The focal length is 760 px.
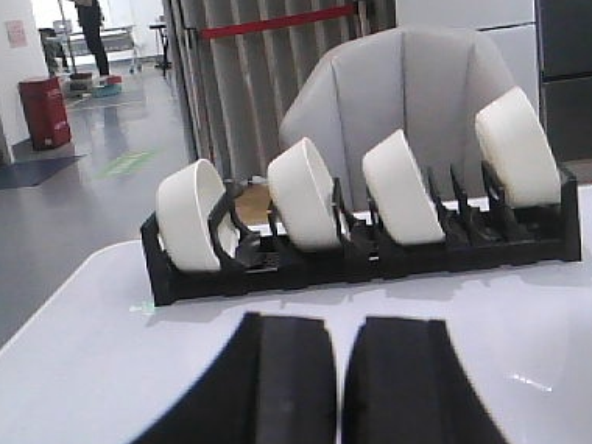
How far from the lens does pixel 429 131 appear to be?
1605 millimetres

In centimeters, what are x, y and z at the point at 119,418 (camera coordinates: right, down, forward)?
(-12.3, 13.7, 55.0)

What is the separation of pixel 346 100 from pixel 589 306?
109.5 centimetres

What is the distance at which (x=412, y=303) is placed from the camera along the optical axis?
658 millimetres

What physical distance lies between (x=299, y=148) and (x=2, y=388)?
331 mm

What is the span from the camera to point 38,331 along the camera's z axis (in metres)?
0.725

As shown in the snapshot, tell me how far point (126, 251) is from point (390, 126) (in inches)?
33.90

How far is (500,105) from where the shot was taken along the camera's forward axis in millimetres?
704

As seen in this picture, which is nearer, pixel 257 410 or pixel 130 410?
pixel 257 410

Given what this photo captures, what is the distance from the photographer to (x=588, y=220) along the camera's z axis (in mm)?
782

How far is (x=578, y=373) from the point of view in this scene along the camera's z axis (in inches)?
20.00

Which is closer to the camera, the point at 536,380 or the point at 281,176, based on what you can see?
the point at 536,380

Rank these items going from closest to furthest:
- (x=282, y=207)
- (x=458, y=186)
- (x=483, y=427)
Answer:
(x=483, y=427), (x=282, y=207), (x=458, y=186)

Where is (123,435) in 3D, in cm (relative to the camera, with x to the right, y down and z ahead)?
(-11.5, 14.3, 52.7)

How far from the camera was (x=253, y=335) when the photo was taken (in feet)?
0.392

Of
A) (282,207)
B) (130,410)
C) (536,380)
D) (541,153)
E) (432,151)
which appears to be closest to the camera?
(536,380)

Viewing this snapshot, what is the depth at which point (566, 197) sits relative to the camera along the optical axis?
0.676 m

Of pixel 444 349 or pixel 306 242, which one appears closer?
pixel 444 349

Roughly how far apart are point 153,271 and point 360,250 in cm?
19.6

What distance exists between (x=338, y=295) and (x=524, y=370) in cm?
21.3

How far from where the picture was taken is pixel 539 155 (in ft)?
2.220

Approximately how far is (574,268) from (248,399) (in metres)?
0.624

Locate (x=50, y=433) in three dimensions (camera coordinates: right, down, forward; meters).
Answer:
(-0.168, 0.146, 0.547)
